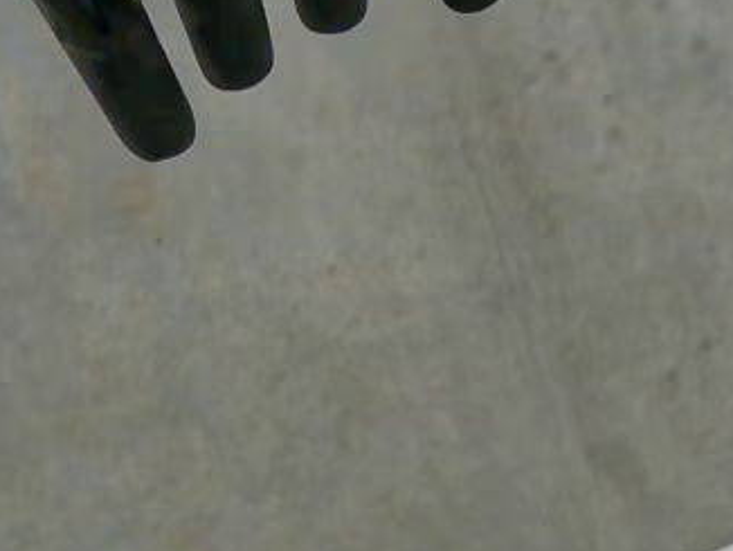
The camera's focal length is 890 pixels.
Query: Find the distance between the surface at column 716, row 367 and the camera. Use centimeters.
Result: 69.1 cm or so.
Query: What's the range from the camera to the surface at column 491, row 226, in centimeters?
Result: 68.0 cm from the camera.
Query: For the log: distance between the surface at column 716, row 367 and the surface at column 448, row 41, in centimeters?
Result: I get 33.6 cm.
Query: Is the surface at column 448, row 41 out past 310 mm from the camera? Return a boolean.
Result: true
